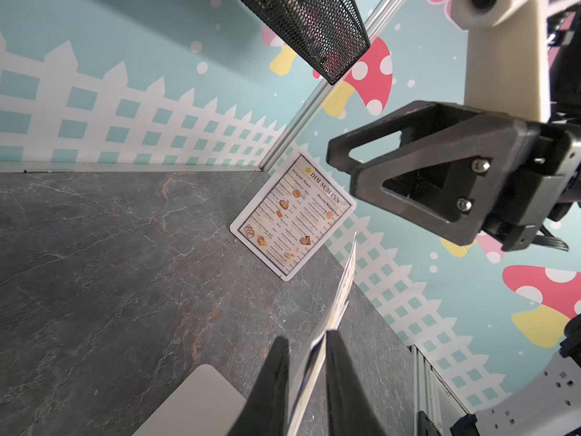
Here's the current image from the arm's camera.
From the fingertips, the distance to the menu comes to 409 mm.
